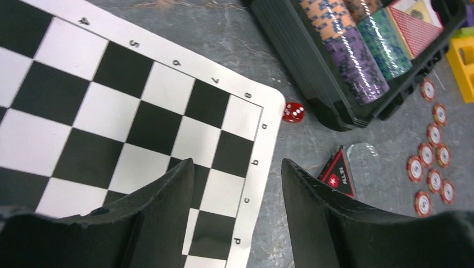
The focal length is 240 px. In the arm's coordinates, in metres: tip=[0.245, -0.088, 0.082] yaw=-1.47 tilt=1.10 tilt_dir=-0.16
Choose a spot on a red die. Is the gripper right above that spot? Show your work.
Red die: pixel (293, 113)
Where the gripper would land: (201, 167)
Gap right in the image: about 0.090 m
Gap up in the image: about 0.055 m
Image right, in the arm's axes = (cos(yaw), sin(yaw)) = (cos(-1.47), sin(-1.47)) = (0.101, -0.995)
Image up, in the arm's axes = (-sin(yaw), cos(yaw)) = (0.995, 0.101)
Move = gap right * image right + gap up * image up = 0.090 * (0.101, -0.995) + 0.055 * (0.995, 0.101) = (0.064, -0.084) m
New position = tip + move = (0.245, -0.088) + (0.064, -0.084) = (0.309, -0.172) m
Length of the move = sqrt(0.064^2 + (-0.084)^2) = 0.106 m
Lined up (within 0.02 m)? 0.106 >= 0.02, so no
